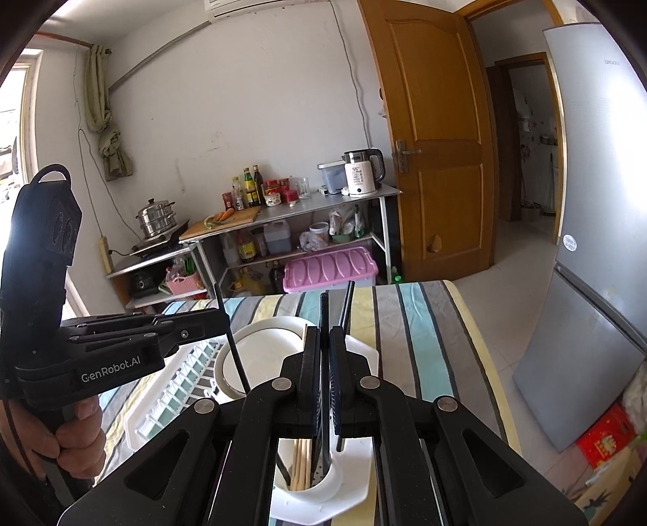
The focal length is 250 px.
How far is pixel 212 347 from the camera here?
43.1 centimetres

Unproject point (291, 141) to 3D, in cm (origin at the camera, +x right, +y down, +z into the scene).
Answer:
(-19.0, -84.2, 144.2)

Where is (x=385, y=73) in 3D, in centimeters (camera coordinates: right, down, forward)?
(34.1, -106.3, 98.5)

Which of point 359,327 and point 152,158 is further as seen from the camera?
point 152,158

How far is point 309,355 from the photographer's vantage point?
0.314 ft

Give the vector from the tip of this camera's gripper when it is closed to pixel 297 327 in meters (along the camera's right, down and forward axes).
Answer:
(-0.035, 0.042, 0.216)

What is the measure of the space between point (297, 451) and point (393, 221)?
1400 millimetres

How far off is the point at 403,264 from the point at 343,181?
63.2 cm

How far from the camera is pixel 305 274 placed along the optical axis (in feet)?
4.824

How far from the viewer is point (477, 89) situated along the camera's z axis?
3.360ft

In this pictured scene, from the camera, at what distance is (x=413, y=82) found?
1.012 m

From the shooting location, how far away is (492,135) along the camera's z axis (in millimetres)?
1187

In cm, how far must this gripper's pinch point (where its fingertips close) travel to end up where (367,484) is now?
19.3

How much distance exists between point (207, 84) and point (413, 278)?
1.937 metres

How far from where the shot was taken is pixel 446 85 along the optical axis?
1023mm

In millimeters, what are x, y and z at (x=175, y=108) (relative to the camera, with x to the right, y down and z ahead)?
(-1003, -1124, 1215)

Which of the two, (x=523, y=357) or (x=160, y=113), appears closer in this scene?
(x=523, y=357)

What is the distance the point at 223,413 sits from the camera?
0.068 meters

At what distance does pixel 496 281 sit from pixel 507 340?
0.617 meters

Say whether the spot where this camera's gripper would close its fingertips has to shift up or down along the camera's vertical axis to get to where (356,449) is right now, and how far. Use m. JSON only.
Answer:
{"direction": "down", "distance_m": 0.163}

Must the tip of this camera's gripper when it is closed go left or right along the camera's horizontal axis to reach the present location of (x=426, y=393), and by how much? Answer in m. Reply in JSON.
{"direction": "right", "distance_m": 0.140}

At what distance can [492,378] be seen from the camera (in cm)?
26.9

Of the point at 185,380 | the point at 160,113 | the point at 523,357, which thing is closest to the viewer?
the point at 185,380

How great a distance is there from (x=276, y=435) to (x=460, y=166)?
5.392 feet

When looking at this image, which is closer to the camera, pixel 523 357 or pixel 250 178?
pixel 523 357

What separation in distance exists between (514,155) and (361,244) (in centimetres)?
232.8

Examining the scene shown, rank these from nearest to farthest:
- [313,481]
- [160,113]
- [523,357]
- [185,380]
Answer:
1. [313,481]
2. [185,380]
3. [523,357]
4. [160,113]
